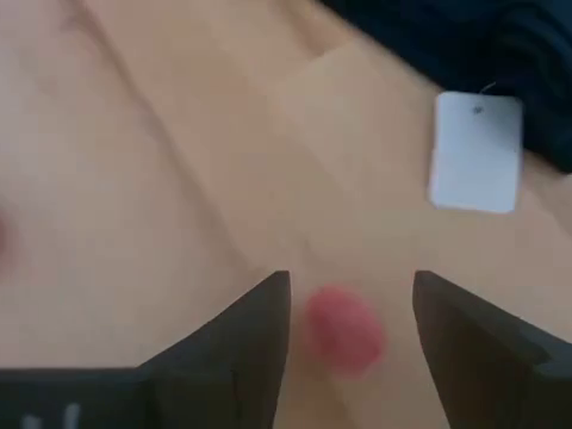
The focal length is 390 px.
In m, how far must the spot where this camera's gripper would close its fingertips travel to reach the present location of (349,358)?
0.042

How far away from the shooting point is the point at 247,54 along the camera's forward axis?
6.82 inches

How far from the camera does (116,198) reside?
0.156 m

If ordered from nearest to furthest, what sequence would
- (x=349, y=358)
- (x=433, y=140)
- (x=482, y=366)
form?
(x=482, y=366)
(x=349, y=358)
(x=433, y=140)

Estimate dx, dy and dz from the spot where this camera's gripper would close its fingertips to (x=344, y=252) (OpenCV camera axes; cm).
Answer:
(0.2, -0.5, 3.9)

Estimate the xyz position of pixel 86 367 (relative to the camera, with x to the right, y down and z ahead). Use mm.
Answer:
(-70, 54, 143)

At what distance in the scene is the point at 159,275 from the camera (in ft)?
0.482

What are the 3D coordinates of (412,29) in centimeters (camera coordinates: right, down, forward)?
(5.5, -8.0, 16.3)

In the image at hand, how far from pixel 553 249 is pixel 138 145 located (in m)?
0.171

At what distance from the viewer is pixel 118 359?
0.457ft

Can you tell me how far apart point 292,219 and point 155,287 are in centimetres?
5.6

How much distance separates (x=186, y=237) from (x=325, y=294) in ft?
0.186

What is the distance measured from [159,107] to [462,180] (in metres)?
0.129

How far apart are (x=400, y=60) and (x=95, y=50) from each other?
134 mm

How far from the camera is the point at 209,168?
158 millimetres

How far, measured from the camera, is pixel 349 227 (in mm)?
149

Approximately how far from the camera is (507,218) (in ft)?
0.482

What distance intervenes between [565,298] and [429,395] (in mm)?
65

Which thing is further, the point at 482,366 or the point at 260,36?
the point at 260,36

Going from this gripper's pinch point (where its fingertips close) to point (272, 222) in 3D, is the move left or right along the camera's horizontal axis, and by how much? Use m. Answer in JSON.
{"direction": "left", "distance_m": 0.025}

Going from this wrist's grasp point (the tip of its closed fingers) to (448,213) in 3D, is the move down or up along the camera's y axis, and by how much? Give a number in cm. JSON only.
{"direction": "up", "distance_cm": 1.9}

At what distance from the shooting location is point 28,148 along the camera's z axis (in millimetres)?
164

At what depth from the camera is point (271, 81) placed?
0.169m

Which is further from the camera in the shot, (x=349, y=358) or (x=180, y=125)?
(x=180, y=125)

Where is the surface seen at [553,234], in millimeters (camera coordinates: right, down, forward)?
(107, 8, 144)

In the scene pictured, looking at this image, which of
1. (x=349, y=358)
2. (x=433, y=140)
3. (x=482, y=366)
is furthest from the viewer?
(x=433, y=140)
